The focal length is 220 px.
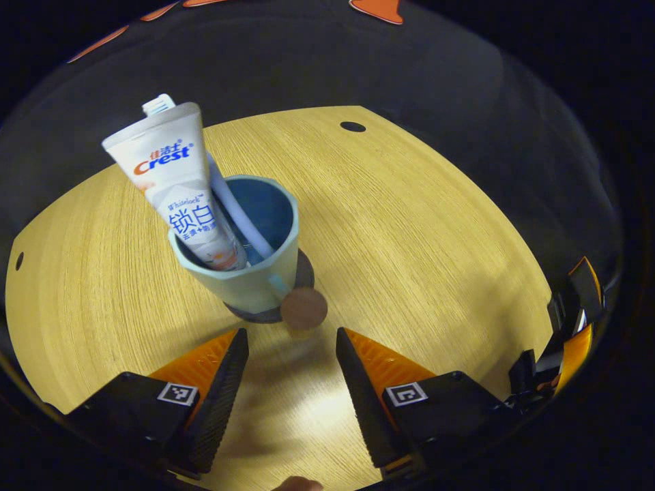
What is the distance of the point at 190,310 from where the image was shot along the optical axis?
0.182 meters

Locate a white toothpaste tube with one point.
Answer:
(177, 184)

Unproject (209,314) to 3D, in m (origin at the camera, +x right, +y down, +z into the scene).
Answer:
(-0.116, 0.079, 0.185)

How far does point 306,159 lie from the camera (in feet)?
1.077

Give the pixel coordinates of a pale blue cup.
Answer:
[248,281]

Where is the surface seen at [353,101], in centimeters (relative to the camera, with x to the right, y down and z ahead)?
(9.7, -46.9, 49.9)

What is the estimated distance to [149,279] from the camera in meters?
0.189

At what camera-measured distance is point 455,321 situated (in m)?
0.218

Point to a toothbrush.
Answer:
(235,211)

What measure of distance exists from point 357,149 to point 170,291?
1.278 ft

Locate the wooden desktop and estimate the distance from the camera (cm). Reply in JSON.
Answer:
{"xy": [415, 225], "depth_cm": 28.6}

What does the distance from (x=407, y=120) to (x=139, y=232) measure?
2.338ft

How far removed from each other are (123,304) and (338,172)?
1.203 ft

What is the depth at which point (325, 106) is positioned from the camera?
0.484 meters

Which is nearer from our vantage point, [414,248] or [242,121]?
[414,248]

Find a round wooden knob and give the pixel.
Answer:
[303, 309]

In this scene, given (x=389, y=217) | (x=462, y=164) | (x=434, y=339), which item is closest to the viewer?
(x=434, y=339)

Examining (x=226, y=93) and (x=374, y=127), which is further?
(x=374, y=127)

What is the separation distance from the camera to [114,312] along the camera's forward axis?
154 mm

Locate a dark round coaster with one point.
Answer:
[302,269]

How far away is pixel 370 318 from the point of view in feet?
0.678

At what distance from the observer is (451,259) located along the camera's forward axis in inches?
10.42

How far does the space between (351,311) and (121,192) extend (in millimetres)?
439
